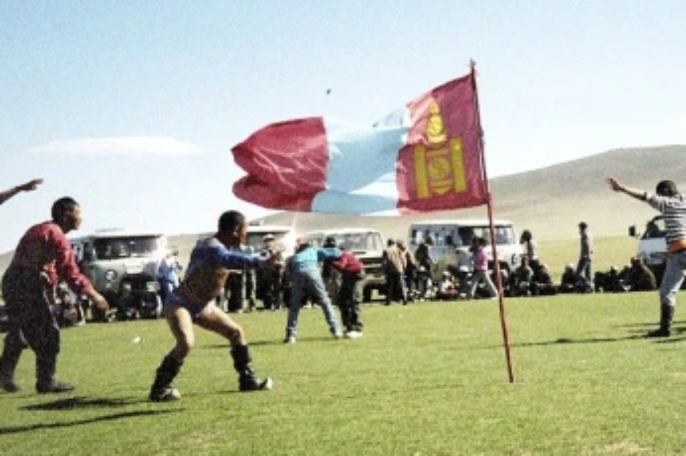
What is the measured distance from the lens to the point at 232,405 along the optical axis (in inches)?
360

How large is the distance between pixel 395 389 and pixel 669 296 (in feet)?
16.2

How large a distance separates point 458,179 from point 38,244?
450cm

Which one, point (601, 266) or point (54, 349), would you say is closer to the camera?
point (54, 349)

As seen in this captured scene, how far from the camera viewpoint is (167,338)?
19.7 meters

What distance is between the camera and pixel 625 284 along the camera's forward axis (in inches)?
1075

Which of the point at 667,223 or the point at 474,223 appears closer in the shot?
the point at 667,223

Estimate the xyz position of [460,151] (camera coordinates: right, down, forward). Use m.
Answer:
(1.20, -0.77, 10.08)

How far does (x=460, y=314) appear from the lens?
843 inches

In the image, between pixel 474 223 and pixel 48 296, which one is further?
pixel 474 223

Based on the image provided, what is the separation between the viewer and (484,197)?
31.4 ft

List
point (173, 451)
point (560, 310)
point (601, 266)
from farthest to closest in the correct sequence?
point (601, 266) > point (560, 310) > point (173, 451)

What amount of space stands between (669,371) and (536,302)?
16.0 metres

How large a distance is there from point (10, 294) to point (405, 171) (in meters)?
4.46

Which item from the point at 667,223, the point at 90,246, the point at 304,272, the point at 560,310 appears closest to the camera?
the point at 667,223

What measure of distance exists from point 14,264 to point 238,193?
8.77ft

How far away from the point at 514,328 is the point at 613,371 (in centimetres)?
715

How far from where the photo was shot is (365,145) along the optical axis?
33.8 feet

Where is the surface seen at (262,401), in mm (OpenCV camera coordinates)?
(-719, 1597, 9247)

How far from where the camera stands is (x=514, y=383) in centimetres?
888

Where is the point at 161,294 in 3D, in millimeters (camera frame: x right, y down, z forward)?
(-5083, 1949, 29591)

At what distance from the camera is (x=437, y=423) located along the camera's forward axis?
7.13 meters

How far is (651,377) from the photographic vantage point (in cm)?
856
